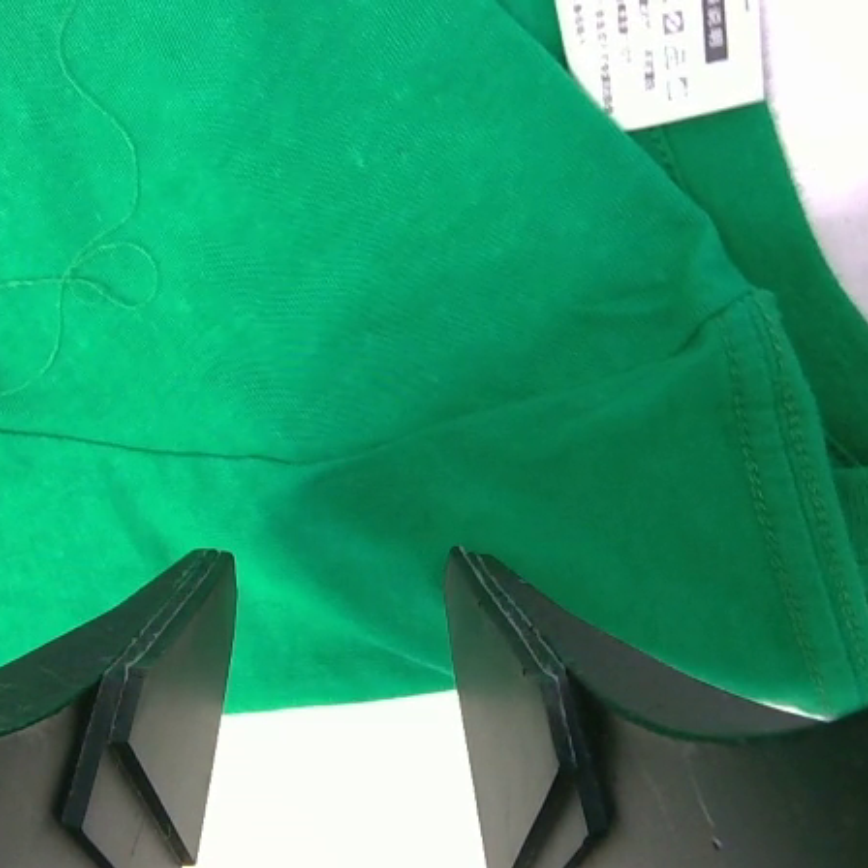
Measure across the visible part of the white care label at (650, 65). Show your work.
Physical size ≈ 3.1 cm
Edges: (570, 65), (762, 65)
Size in pixels = 762 − 570 = 192 px
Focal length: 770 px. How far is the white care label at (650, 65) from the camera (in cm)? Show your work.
Depth = focal length × physical size ÷ size in pixels = 770 × 3.1 ÷ 192 = 12.4 cm
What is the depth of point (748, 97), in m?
0.13
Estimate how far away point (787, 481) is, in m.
0.13
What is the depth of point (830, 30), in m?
0.12
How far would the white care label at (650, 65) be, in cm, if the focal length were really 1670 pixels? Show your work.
Depth = focal length × physical size ÷ size in pixels = 1670 × 3.1 ÷ 192 = 27.0 cm
